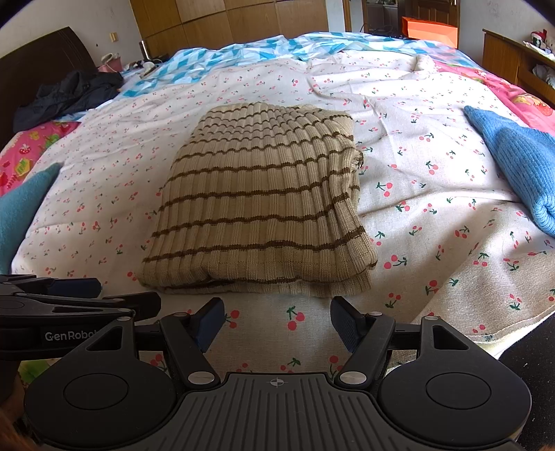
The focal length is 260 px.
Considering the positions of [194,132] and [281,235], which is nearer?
[281,235]

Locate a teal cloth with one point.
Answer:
(21, 205)

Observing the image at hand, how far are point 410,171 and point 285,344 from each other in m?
0.20

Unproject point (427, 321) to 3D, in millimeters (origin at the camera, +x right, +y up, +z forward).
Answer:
(53, -29, 78)

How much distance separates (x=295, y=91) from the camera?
0.43 m

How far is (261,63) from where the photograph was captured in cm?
55.6

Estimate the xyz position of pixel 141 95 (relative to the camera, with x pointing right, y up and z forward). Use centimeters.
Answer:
(-44.3, 46.6, 65.6)

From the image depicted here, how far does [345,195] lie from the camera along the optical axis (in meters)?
0.17

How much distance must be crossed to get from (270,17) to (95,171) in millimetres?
2188

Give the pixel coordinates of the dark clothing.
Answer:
[69,95]

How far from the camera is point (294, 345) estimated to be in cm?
16.9

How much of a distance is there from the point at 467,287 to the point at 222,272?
0.527 ft

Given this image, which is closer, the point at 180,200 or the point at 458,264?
the point at 458,264

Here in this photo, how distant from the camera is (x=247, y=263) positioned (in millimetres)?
172

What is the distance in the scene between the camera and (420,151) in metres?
0.24

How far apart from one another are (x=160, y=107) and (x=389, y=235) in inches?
21.98

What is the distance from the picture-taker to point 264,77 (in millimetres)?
475

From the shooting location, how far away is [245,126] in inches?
11.11

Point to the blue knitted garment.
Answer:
(513, 163)

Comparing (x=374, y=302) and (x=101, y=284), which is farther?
(x=101, y=284)
